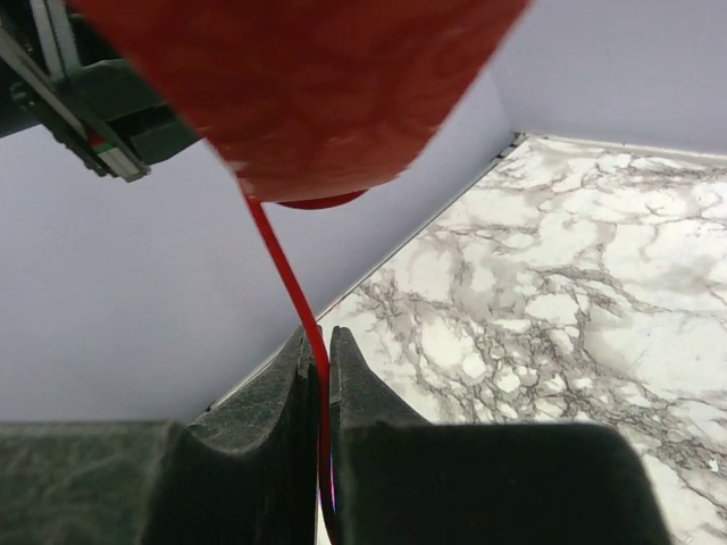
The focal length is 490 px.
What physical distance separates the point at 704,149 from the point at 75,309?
2.578 feet

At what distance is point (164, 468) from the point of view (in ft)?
0.111

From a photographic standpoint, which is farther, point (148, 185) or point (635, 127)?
point (635, 127)

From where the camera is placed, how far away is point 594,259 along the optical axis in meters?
0.549

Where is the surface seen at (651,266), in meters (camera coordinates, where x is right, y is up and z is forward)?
(0.292, 0.006, 0.508)

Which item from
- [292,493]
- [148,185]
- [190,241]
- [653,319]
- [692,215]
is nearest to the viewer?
[292,493]

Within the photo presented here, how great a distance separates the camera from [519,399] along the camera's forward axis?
0.473m

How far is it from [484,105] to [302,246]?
377mm

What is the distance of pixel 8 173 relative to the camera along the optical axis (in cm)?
52.6

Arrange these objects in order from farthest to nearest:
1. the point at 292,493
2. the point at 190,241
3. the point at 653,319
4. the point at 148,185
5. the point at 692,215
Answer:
the point at 190,241, the point at 148,185, the point at 692,215, the point at 653,319, the point at 292,493

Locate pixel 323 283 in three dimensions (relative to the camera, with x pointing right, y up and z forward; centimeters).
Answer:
(-6.3, -1.7, 76.2)

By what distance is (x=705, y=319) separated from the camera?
441 mm

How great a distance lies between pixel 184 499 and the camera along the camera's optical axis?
3.8 centimetres

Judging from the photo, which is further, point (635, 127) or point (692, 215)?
point (635, 127)

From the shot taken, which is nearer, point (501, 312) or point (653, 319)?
point (653, 319)

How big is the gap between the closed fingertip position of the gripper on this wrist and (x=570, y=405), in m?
0.368

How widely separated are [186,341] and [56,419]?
0.196 m

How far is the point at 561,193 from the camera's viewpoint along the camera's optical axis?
2.149 ft

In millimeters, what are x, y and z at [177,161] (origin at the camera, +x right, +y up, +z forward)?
(-232, 138, 606)

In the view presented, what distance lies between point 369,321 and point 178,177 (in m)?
0.307

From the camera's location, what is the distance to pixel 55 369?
0.618m

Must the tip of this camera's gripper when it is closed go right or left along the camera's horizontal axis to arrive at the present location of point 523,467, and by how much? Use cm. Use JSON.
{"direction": "right", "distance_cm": 2.1}

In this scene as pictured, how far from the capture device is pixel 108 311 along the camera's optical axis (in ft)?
2.049

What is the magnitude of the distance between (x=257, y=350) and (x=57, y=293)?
0.283m

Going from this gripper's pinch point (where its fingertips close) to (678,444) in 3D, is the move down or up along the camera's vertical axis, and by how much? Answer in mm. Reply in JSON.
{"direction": "down", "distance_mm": 112}

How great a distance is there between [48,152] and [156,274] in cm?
18.9

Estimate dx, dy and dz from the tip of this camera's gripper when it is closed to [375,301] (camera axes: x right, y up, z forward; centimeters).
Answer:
(2.7, -2.0, 53.5)
